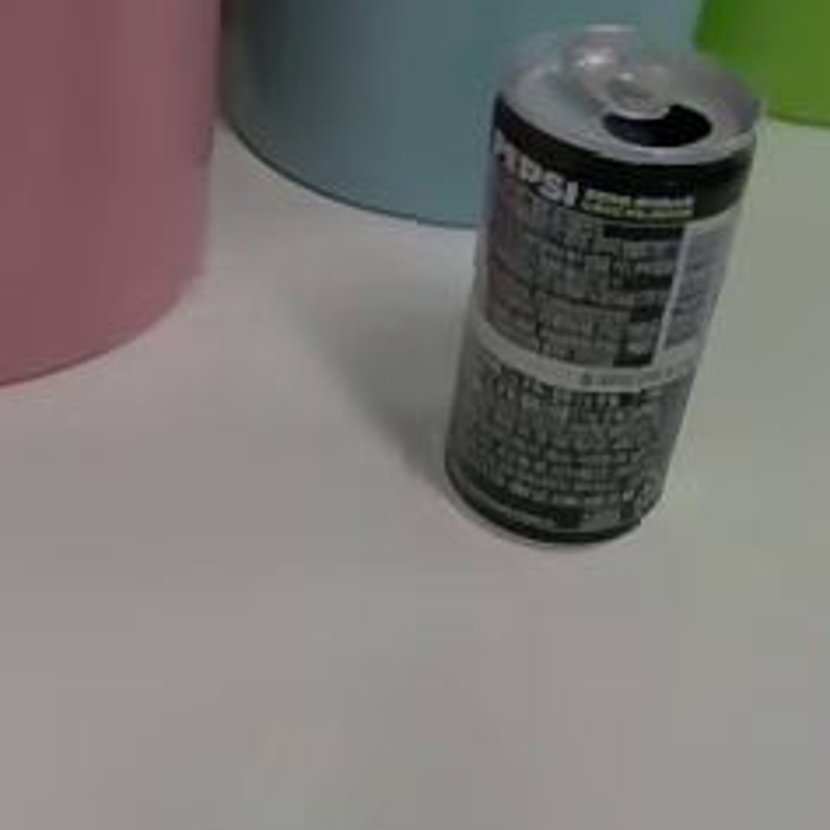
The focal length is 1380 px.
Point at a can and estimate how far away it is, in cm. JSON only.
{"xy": [607, 215], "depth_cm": 26.1}
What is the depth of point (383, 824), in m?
0.24
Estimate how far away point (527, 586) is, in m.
0.30
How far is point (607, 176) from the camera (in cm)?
25.8
